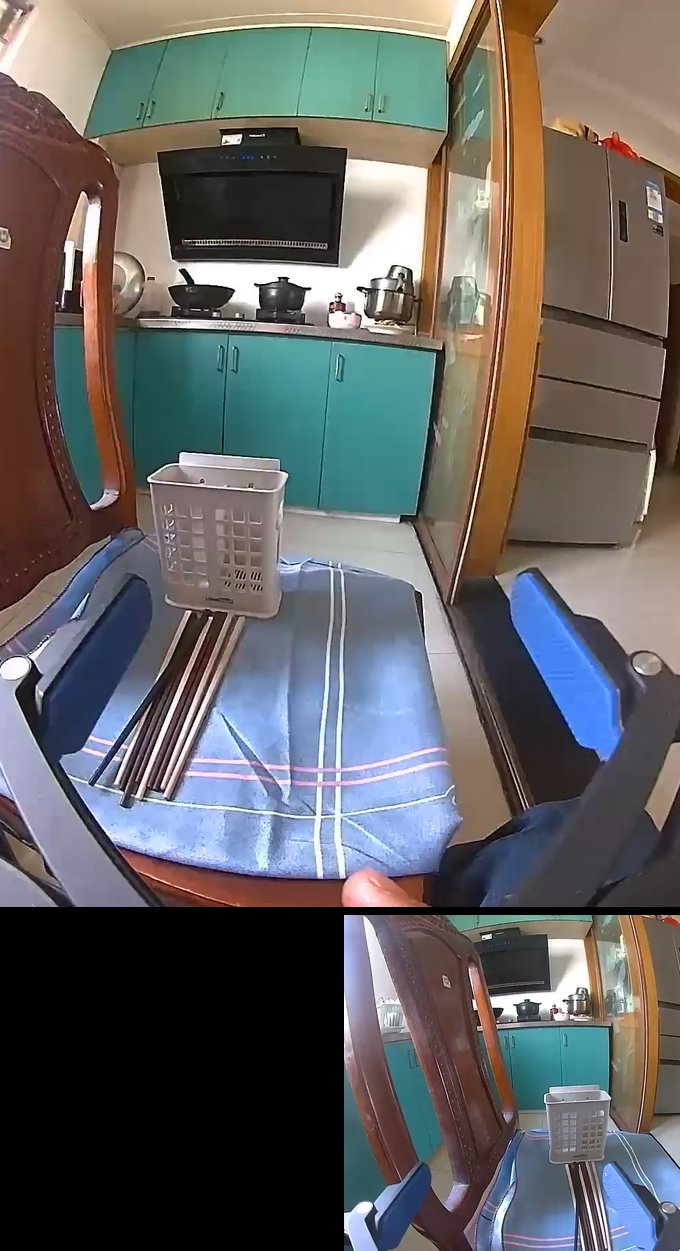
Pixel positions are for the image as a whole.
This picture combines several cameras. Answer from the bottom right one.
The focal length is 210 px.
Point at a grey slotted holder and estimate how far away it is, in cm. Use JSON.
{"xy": [576, 1124], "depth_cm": 42.4}
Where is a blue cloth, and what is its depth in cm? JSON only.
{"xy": [535, 1213], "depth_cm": 32.0}
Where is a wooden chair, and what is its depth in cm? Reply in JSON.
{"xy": [429, 1049], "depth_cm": 24.6}
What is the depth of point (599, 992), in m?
1.659
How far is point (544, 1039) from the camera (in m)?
1.581
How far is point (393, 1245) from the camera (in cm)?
6.3
